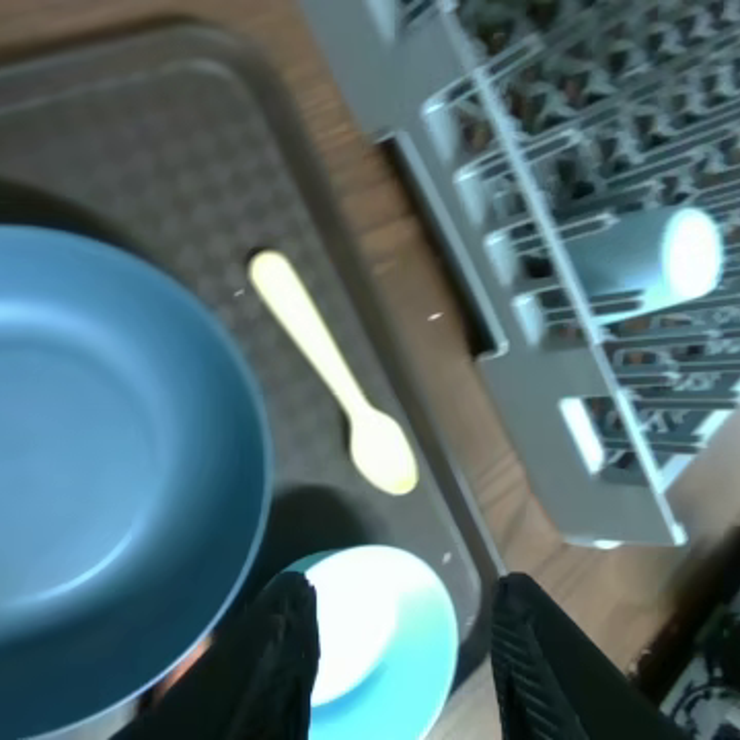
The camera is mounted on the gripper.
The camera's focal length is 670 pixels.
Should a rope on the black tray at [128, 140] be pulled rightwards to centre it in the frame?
Yes
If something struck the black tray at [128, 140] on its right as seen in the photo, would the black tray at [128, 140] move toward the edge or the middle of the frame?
The edge
